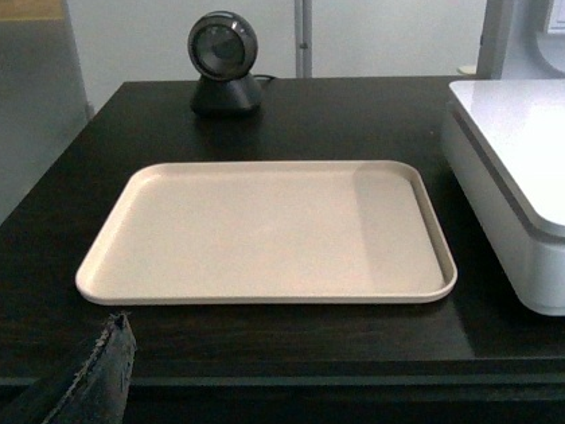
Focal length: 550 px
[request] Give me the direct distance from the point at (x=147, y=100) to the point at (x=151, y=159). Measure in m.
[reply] About 0.198 metres
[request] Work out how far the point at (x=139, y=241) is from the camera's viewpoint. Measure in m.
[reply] About 0.491 metres
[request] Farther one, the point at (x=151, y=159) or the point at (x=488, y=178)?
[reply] The point at (x=151, y=159)
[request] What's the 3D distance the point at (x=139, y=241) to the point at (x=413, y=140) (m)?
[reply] About 0.351 metres
